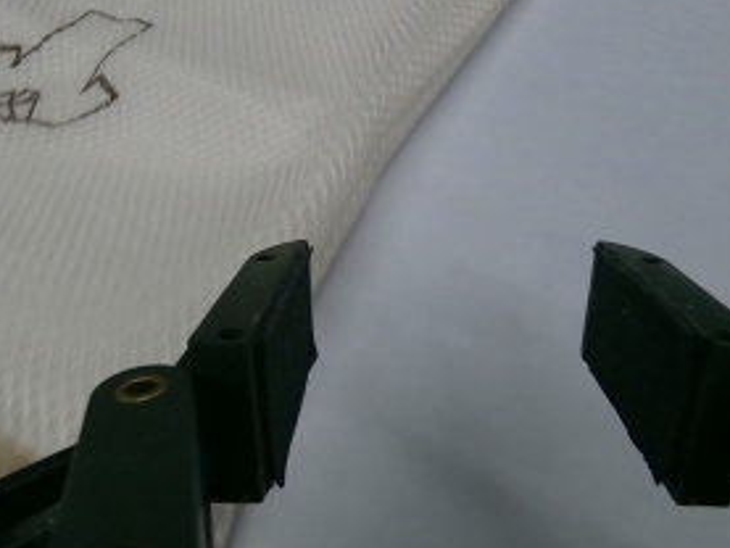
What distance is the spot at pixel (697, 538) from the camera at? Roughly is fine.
Along the camera's viewing axis, the spot at pixel (697, 538) is 127 mm out.
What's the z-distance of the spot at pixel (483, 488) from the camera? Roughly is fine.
The spot at pixel (483, 488) appears at a camera distance of 136 mm.
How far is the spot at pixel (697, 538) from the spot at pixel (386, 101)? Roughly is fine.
The direct distance between the spot at pixel (697, 538) and the spot at pixel (386, 101) works out to 159 mm.
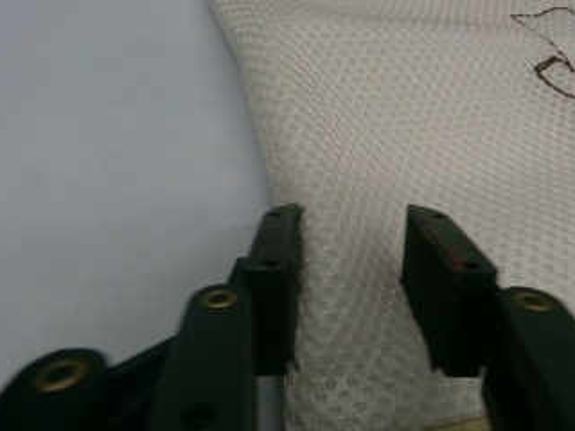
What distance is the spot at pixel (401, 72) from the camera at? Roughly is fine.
Along the camera's viewing axis, the spot at pixel (401, 72) is 161 mm out.
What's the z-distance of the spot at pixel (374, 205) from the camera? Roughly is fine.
The spot at pixel (374, 205) appears at a camera distance of 116 mm.
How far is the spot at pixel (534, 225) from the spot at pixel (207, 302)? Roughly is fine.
The direct distance between the spot at pixel (534, 225) and the spot at pixel (207, 302) works out to 105 mm.
